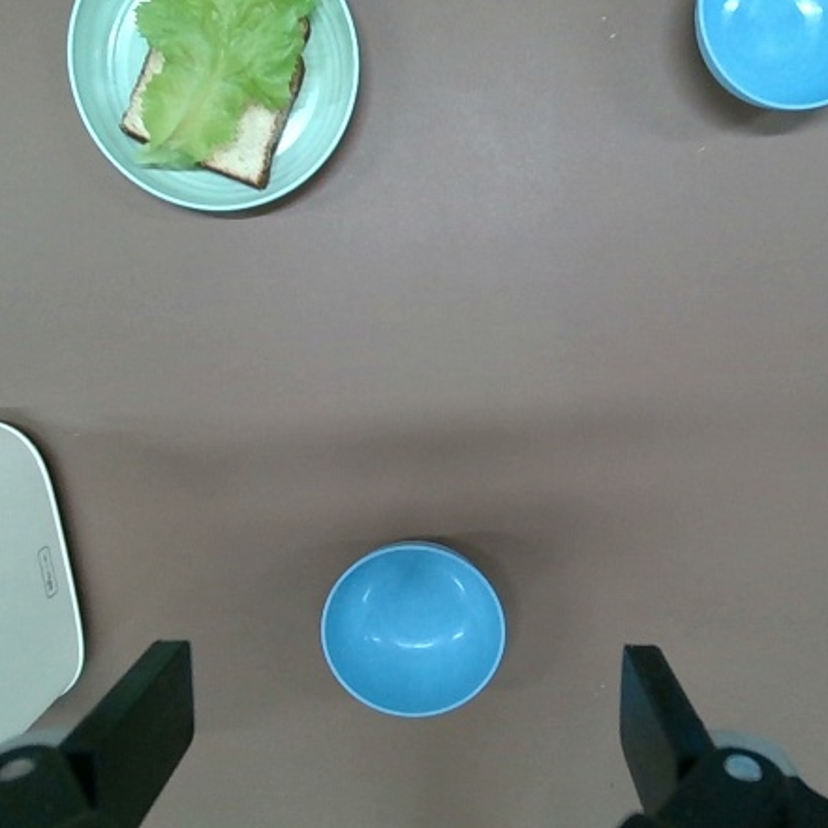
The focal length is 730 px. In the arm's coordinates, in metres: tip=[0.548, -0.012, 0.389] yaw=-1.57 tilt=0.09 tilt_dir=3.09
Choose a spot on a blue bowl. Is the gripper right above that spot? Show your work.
Blue bowl: at (415, 616)
Going straight down, the gripper lands at: (445, 375)
Error right in the picture ≈ -0.028 m
Error up in the picture ≈ -0.190 m
Picture right, in the arm's axes = (cos(yaw), sin(yaw)) = (cos(-1.57), sin(-1.57)) = (0.001, -1.000)
Picture up, in the arm's axes = (-sin(yaw), cos(yaw)) = (1.000, 0.001)
Move = error right × picture right + error up × picture up = -0.028 × (0.001, -1.000) + (-0.190) × (1.000, 0.001) = (-0.190, 0.028) m
Goal = tip + move = (0.548, -0.012) + (-0.190, 0.028) = (0.358, 0.016) m
Distance to move = √((-0.190)² + 0.028²) = 0.192 m
Lined up (within 0.02 m)? 0.192 ≥ 0.02, so no
